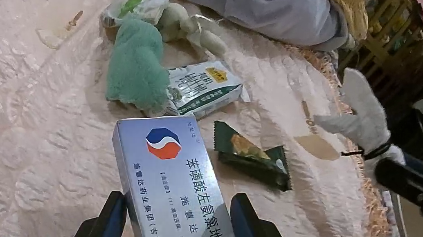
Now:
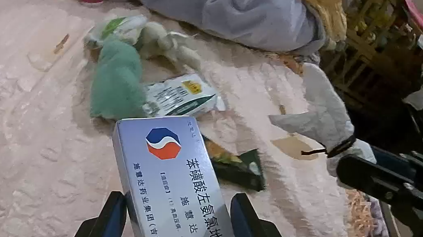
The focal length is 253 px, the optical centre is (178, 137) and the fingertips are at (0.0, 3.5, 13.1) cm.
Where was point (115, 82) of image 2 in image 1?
[134, 64]
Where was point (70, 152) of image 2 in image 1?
[82, 139]
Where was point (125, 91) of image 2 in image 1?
[146, 74]
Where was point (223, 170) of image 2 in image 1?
[251, 167]
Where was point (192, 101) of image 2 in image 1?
[216, 90]
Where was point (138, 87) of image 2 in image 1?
[161, 71]
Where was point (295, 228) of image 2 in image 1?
[318, 232]
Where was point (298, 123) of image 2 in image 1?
[342, 125]
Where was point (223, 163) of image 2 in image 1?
[252, 159]
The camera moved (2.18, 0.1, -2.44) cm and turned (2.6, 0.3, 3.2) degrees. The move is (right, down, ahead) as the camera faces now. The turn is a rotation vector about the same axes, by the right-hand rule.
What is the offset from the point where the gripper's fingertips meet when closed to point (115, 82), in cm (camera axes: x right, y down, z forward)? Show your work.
In image 1: (134, 64)
Lens distortion: too large to triangulate
Estimated depth ≈ 26.0 cm
Right of the camera ≈ -6.7 cm
Down from the camera ≈ -5.9 cm
From the fingertips = (right, down, depth) − fingertips = (-6.7, -5.9, 26.0) − (0.0, 3.5, 13.1) = (-6.7, -9.4, 12.9) cm
Is that point where the fingertips would close? no
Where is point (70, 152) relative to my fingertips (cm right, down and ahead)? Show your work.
In image 1: (82, 139)
Lens distortion: too large to triangulate
Estimated depth ≈ 23.1 cm
Right of the camera ≈ -10.5 cm
Down from the camera ≈ 1.4 cm
From the fingertips = (right, down, depth) − fingertips = (-10.5, 1.4, 23.1) − (0.0, 3.5, 13.1) = (-10.5, -2.1, 10.0) cm
Is that point where the fingertips would close? no
